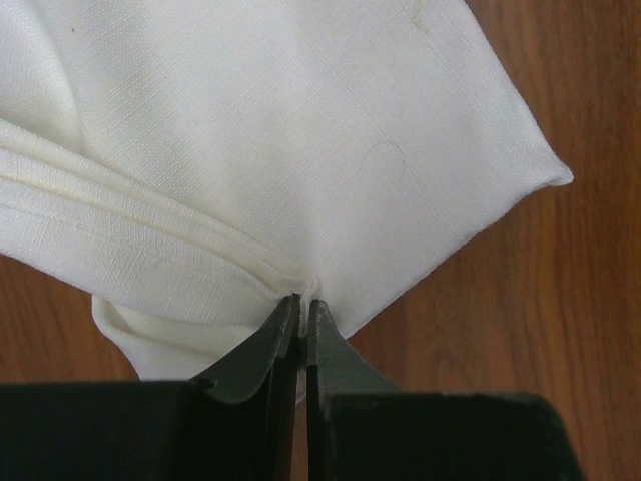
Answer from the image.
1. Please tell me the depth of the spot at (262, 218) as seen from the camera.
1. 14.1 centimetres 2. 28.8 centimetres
1.
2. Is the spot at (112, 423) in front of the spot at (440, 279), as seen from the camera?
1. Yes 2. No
1.
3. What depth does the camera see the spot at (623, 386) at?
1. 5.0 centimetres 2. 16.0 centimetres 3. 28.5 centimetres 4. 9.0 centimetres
2.
